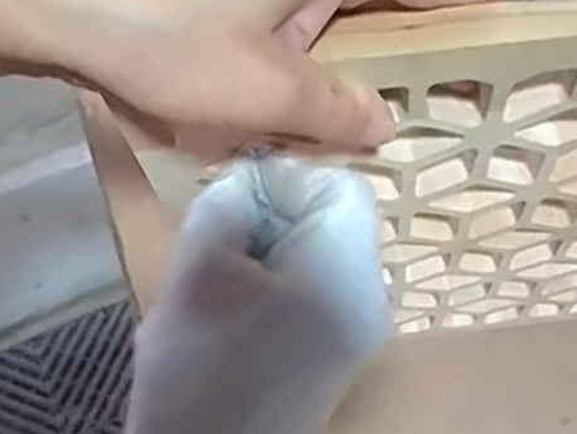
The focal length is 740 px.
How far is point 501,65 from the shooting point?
0.237 m

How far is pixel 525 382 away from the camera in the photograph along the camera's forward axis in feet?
1.544

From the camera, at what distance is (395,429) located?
470mm

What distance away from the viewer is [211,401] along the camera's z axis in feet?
0.722

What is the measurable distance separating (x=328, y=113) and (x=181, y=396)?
0.311 ft

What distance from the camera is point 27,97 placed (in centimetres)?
168.6

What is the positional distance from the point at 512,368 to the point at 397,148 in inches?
9.91

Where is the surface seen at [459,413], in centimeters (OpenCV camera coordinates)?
(11.2, 12.8, 46.6)

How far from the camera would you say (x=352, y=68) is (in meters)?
0.231

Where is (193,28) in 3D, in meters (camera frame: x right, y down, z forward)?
(-0.023, -0.046, 0.188)

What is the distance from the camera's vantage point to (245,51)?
0.635 ft

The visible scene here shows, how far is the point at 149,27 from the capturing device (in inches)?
7.39

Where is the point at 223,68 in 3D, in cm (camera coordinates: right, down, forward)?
(-1.6, -3.7, 19.2)

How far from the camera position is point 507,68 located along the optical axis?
0.783 ft
